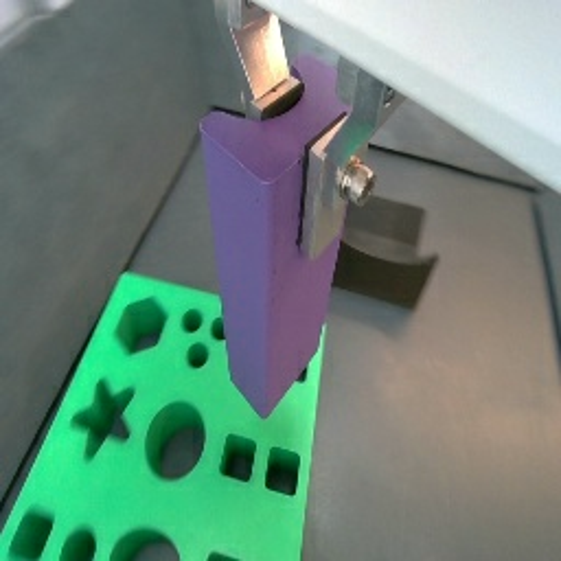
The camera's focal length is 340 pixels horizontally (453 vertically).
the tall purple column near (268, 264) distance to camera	13.9 centimeters
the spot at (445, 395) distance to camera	37.7 centimeters
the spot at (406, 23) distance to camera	6.8 centimeters
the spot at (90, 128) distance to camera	39.7 centimeters
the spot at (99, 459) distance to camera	29.3 centimeters
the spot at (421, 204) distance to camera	51.6 centimeters
